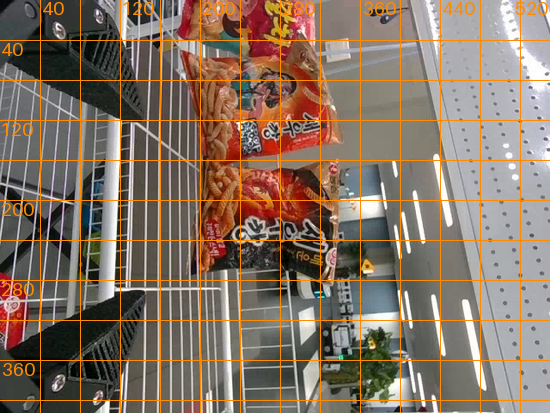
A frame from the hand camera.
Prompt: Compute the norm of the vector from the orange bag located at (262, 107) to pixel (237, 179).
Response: The orange bag located at (262, 107) and pixel (237, 179) sit about 4.7 inches from each other.

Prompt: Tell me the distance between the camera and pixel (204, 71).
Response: The z-distance from the camera to pixel (204, 71) is 18.5 inches.

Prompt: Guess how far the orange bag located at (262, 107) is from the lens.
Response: The orange bag located at (262, 107) sits 19.5 inches from the camera.

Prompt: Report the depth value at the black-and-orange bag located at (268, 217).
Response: The distance from the camera to the black-and-orange bag located at (268, 217) is 17.7 inches.

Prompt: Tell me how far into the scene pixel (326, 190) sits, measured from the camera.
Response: The depth at pixel (326, 190) is 17.9 inches.

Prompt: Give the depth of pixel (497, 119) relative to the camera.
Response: From where the picture was taken, pixel (497, 119) is about 19.2 inches away.

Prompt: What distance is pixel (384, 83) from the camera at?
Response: In this image, the depth of pixel (384, 83) is roughly 65.0 inches.

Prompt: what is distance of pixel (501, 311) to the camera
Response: From the viewpoint of this photo, pixel (501, 311) is 17.0 inches away.

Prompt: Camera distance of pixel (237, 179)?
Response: The distance from the camera to pixel (237, 179) is 18.0 inches.

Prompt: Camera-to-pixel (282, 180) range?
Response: Seen from the camera, pixel (282, 180) lies at a depth of 18.3 inches.

